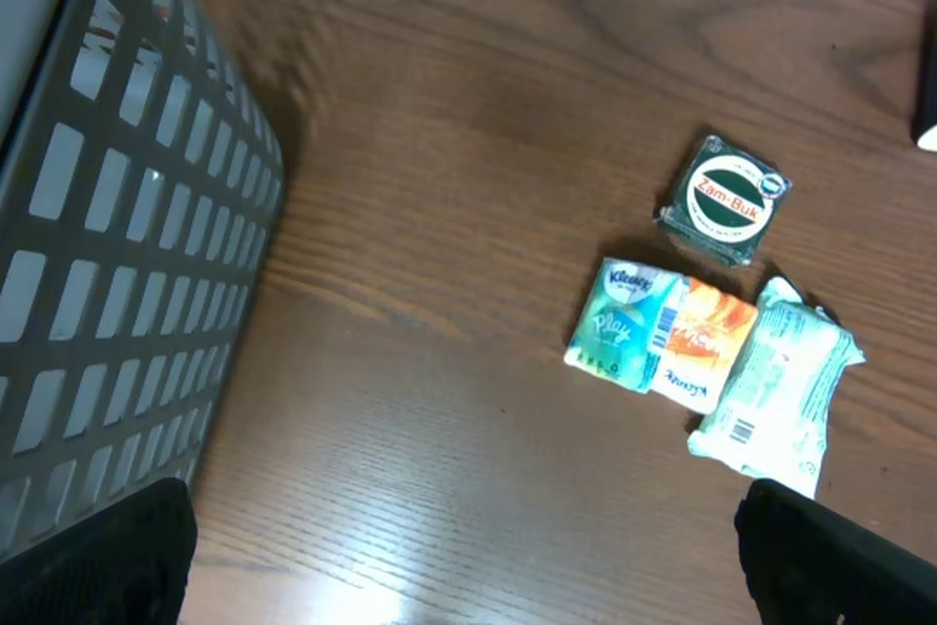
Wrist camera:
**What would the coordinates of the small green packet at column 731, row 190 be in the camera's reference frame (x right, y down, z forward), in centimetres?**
17.3, -7.8, 35.8

